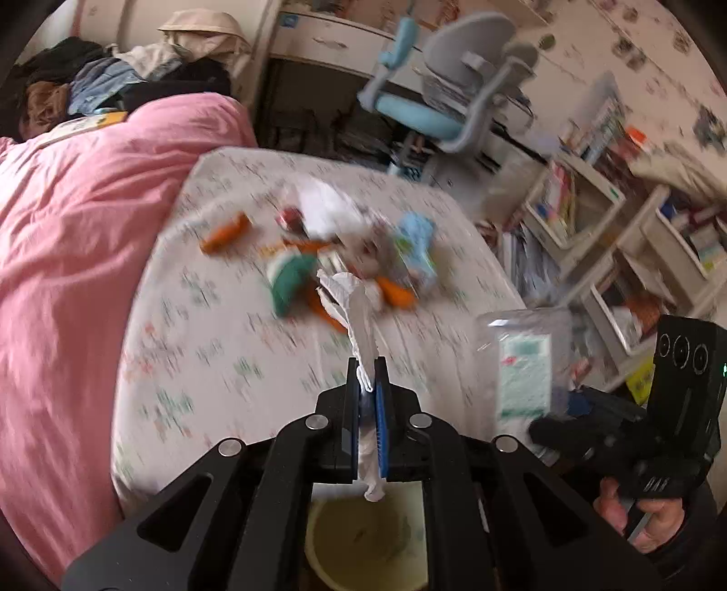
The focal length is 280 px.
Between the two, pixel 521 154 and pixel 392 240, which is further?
pixel 521 154

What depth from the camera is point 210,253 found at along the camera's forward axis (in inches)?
9.91

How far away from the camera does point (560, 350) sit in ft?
0.383

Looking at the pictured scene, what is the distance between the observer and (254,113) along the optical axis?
2.960 feet

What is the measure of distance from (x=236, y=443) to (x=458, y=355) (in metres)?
0.253

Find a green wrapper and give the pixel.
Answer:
(290, 277)

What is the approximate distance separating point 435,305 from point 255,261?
0.676 feet

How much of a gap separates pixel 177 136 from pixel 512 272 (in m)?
1.043

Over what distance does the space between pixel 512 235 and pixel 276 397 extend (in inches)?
38.76

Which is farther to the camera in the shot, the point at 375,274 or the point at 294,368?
the point at 375,274

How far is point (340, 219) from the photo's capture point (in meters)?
0.242

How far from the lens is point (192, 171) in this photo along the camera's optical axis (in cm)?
32.1

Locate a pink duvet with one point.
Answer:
(68, 255)

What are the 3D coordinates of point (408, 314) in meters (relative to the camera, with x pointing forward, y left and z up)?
(0.296, -0.050, -0.020)

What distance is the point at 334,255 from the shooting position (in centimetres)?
25.7

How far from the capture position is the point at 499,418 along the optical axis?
12.2 centimetres

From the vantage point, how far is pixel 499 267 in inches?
17.19

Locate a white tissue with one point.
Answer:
(359, 313)

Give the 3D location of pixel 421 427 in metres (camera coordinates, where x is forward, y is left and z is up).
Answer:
(0.075, -0.018, -0.039)

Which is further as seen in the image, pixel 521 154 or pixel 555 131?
pixel 555 131

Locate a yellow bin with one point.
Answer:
(364, 542)

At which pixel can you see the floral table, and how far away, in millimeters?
[217,345], 198 millimeters

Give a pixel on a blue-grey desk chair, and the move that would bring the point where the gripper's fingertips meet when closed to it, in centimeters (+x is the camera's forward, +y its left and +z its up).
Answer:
[444, 104], offset (54.4, -25.0, 61.2)
